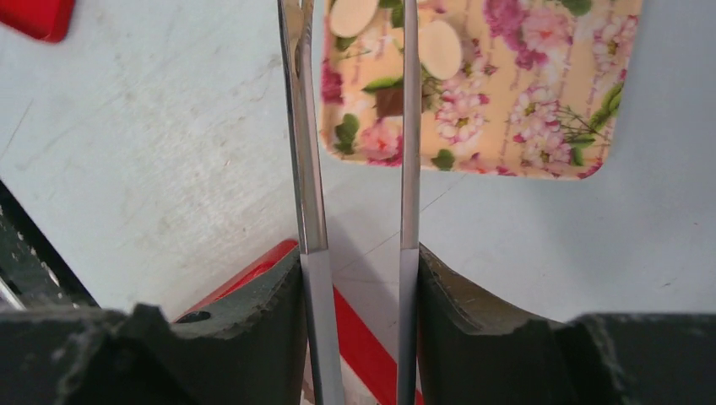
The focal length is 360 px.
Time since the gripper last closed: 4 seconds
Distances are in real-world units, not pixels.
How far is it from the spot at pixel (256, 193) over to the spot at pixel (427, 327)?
9.3 in
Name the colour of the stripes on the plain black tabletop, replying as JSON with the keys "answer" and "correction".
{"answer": null, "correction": "The tabletop is not black with stripes; it is a whitish, scuffed surface."}
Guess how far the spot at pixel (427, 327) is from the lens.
3.9 in
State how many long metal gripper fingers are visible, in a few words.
Two metal fingers
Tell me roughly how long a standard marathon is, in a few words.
About 42.2 kilometres
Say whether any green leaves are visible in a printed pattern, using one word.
Yes
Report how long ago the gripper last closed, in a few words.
4 seconds ago
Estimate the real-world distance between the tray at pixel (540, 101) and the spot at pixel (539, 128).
0.8 in
